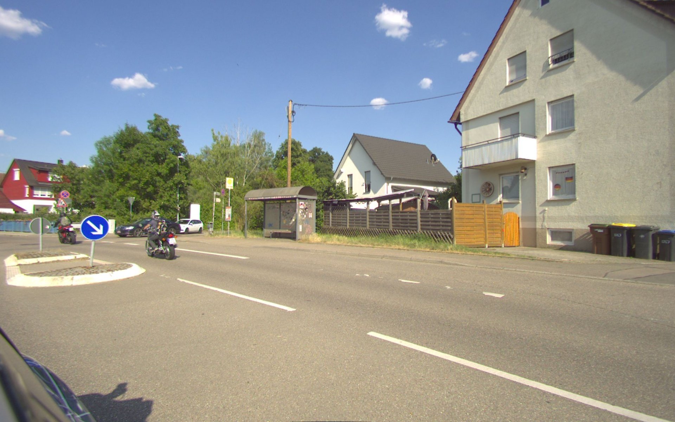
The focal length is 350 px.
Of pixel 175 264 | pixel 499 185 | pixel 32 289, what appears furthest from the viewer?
pixel 499 185

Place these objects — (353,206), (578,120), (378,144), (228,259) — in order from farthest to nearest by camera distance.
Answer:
(378,144)
(353,206)
(578,120)
(228,259)

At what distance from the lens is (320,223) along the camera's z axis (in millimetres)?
22922

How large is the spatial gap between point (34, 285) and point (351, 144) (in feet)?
107

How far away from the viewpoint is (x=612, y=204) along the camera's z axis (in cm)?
1259

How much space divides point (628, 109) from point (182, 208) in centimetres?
3962

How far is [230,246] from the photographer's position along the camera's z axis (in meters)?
17.1

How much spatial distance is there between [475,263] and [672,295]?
4.31m

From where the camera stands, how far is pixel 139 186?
35.0 metres

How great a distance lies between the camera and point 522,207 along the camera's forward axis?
1587 centimetres

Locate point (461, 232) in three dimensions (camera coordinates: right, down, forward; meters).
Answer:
(5.29, 0.90, 14.33)

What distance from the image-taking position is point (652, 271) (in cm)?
865

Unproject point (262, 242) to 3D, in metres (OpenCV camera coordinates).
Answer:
(-3.65, 1.64, 18.29)

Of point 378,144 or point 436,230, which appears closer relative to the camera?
point 436,230

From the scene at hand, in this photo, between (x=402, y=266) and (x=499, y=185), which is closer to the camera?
(x=402, y=266)

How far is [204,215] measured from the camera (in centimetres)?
4520

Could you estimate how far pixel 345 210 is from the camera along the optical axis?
79.6 feet

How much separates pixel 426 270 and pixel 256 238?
43.5 ft

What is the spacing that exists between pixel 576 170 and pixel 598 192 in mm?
1163

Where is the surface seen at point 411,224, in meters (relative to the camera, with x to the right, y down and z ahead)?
(3.64, 0.65, 16.19)

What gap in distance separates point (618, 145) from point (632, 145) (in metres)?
0.43

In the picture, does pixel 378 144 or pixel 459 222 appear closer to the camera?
pixel 459 222

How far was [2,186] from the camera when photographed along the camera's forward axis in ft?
185
